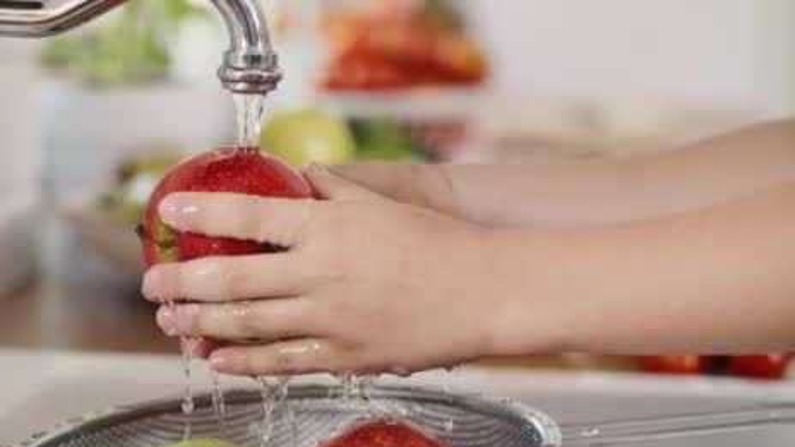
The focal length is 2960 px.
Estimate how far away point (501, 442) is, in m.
1.464
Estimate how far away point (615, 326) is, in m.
1.328
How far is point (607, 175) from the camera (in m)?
1.629
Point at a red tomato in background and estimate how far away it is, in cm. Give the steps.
Location: (674, 363)
Opposite edges: (639, 363), (706, 363)
Apparent size = 706 - 639 = 67 px
Physical size ≈ 4.3 cm
Depth = focal length · physical size / apparent size = 2960 · 4.3 / 67 = 190.0 cm
